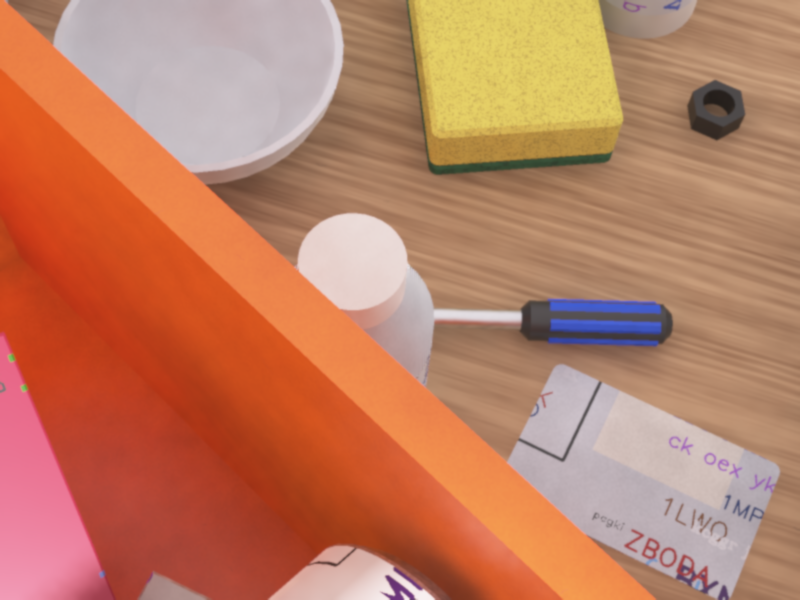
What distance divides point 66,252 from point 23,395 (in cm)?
9.3

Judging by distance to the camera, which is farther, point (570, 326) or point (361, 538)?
point (570, 326)

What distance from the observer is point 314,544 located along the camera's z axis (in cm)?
43.2

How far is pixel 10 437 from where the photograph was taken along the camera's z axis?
32.8 centimetres

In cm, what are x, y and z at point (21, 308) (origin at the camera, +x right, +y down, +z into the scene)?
(-13.6, 0.3, 47.7)

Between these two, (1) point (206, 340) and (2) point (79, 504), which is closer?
(1) point (206, 340)

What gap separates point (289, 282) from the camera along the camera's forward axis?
0.979ft

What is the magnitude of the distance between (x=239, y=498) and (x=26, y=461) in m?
0.13

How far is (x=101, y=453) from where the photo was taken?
0.45 m

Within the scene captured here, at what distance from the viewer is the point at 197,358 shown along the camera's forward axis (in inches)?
14.78

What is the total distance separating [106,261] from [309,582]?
0.12 meters

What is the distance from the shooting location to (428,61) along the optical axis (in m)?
0.50

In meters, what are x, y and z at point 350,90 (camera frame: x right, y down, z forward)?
(-0.020, -0.083, 0.527)

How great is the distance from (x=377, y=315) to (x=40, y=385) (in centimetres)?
15.8

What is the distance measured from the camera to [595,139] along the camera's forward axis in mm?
499

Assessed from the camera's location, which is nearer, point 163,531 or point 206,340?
point 206,340

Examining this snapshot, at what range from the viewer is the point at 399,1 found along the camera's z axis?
0.55 metres
